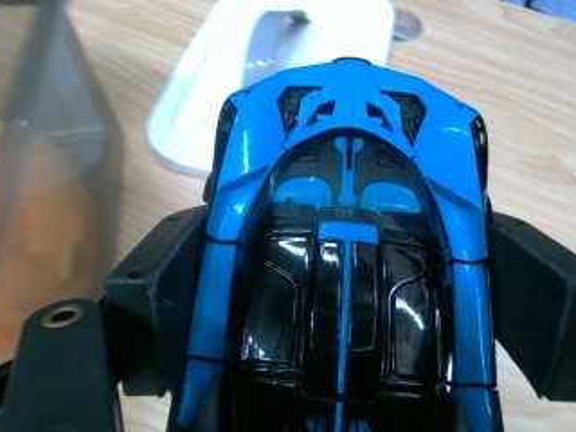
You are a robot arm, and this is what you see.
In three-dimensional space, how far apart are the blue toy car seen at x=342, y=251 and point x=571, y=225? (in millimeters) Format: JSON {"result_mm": 263}
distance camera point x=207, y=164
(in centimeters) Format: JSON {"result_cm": 30}
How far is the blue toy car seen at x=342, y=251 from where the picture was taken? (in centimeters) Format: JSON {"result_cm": 8}
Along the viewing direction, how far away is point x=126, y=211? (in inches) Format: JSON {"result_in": 11}
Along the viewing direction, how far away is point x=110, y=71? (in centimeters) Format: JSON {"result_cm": 36}
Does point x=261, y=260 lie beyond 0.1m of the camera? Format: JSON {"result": false}
